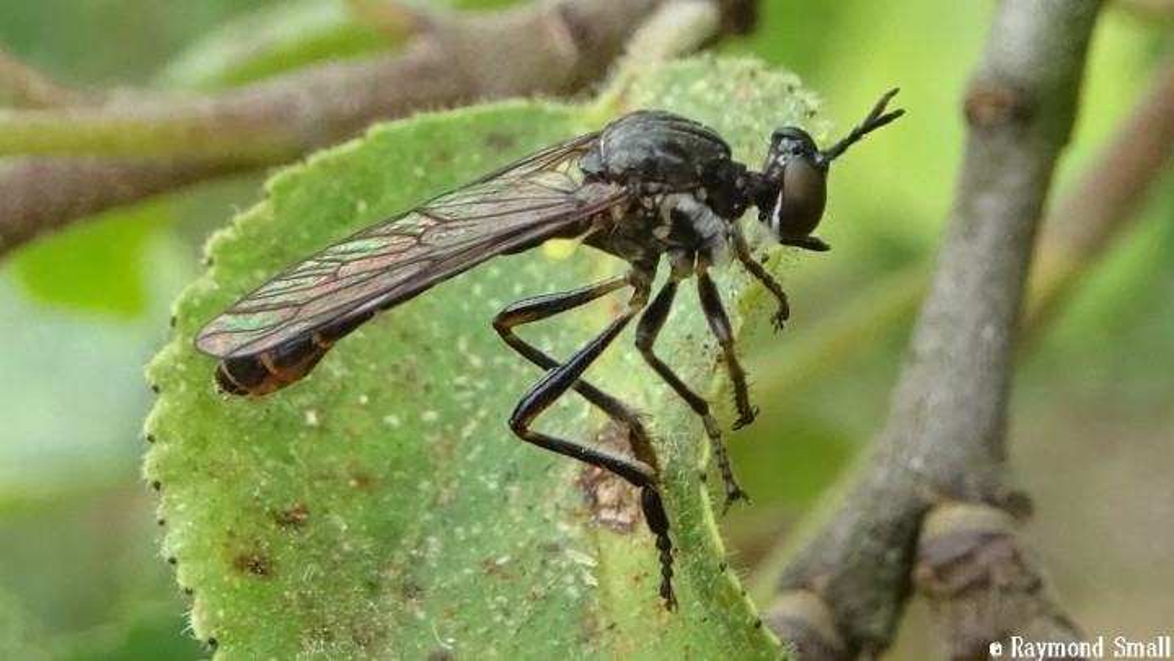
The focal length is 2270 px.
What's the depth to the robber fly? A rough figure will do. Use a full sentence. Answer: The robber fly lies at roughly 4 cm from the camera.
